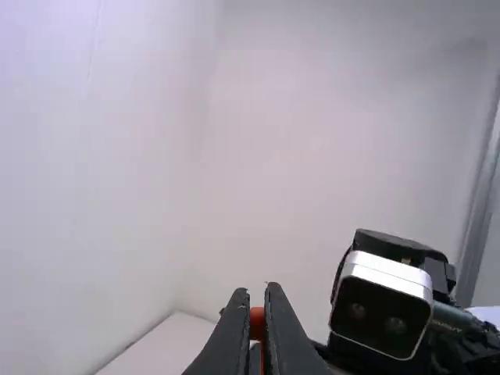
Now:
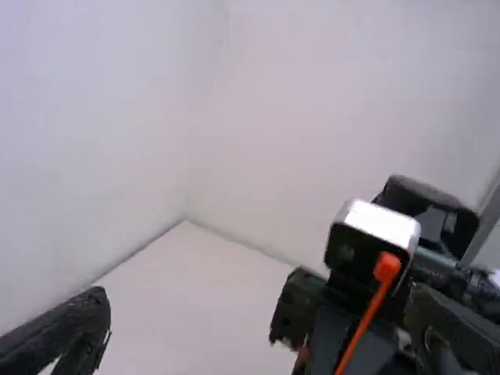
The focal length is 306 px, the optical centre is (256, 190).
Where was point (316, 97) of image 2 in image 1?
[289, 177]
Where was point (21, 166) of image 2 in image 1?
[14, 260]
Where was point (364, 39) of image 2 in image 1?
[322, 126]
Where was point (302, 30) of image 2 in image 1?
[269, 124]
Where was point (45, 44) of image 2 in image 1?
[48, 152]
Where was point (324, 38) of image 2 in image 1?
[288, 128]
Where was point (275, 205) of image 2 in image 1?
[264, 284]
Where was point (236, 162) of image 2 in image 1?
[222, 246]
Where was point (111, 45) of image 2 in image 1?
[103, 149]
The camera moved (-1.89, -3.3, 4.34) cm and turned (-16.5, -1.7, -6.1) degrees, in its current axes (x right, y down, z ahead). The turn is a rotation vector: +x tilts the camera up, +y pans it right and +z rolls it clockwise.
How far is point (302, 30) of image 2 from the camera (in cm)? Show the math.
Same point in image 1: (269, 124)
Lens distortion: small
With the camera's turn undone = (269, 124) rotated by (16.5, 1.7, 6.1) degrees = (293, 25)
Disparity in x = 293 − 302 = -9 px, too small to triangulate
Estimated depth ≈ 77.8 cm
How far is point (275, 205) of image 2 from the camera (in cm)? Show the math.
Same point in image 1: (264, 284)
Lens distortion: small
With the camera's turn undone = (264, 284) rotated by (16.5, 1.7, 6.1) degrees = (268, 194)
Disparity in y = 194 − 205 = -11 px
Pixels from centre = 194 − 190 = 4 px
Depth = (focal length × move down − pixels from centre × move ahead) ÷ disparity = (306 × (-3.3) − 4 × 4.34) ÷ (-11) = (-1009.8 − 17.36) ÷ (-11) = -1027.16 ÷ (-11) = 93.4 cm
